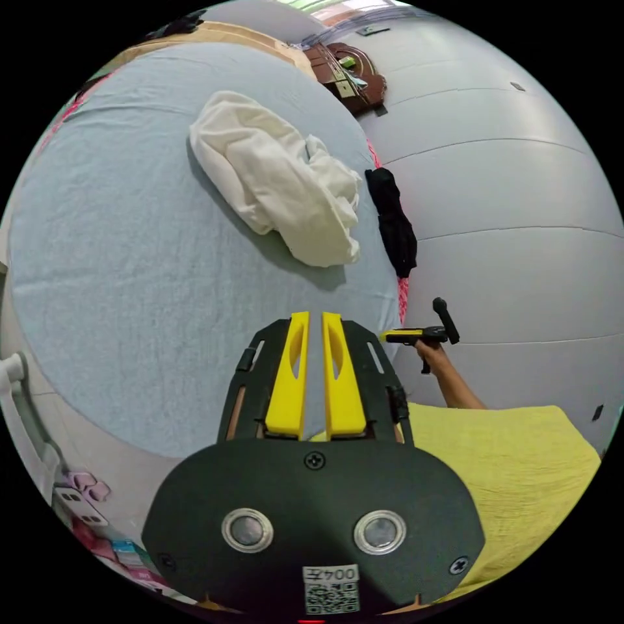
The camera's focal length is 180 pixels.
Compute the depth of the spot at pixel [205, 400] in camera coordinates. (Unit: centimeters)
21.1 cm
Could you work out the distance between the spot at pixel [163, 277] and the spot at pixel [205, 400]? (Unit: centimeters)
17.1 cm
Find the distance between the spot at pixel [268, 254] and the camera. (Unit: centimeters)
29.5 cm
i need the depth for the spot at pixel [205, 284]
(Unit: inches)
8.7 in
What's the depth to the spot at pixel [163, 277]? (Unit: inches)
7.1 in
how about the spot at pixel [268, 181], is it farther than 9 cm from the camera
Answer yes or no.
Yes
